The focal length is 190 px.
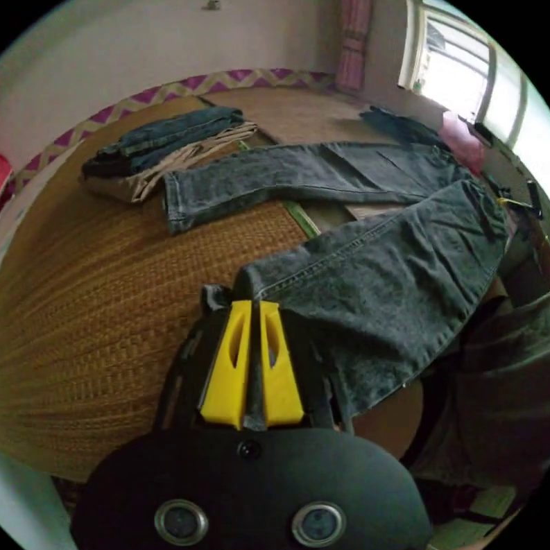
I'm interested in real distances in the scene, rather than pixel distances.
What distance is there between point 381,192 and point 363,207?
81mm

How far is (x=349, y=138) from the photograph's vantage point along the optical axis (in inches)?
22.44

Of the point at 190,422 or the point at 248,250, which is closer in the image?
the point at 190,422

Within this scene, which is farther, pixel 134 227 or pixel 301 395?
pixel 134 227

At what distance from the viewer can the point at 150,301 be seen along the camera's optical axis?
0.686ft

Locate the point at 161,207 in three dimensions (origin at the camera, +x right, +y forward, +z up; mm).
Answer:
(-198, 307, 126)

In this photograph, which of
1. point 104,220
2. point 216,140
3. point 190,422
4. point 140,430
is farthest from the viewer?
point 216,140

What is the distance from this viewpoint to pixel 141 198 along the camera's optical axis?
295mm

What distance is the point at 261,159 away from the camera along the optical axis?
0.377m

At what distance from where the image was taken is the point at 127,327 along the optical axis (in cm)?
18.9

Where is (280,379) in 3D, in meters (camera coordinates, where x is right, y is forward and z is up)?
(0.003, 0.069, -0.040)

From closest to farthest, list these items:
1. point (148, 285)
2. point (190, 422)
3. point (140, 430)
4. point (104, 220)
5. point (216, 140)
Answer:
1. point (190, 422)
2. point (140, 430)
3. point (148, 285)
4. point (104, 220)
5. point (216, 140)

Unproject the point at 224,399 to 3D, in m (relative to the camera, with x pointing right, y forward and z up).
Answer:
(-0.018, 0.060, -0.044)

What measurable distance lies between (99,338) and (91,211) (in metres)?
0.335

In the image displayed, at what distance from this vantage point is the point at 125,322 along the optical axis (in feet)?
0.631

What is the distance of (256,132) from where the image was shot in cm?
54.5

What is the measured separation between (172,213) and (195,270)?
0.357 ft

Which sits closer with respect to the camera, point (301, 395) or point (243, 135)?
point (301, 395)

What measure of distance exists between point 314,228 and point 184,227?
7.50 inches

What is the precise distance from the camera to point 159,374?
0.164 m

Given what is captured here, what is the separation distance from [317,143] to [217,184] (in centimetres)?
32.8

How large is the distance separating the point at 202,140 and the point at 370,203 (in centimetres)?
40.9

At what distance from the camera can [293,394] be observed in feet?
0.209
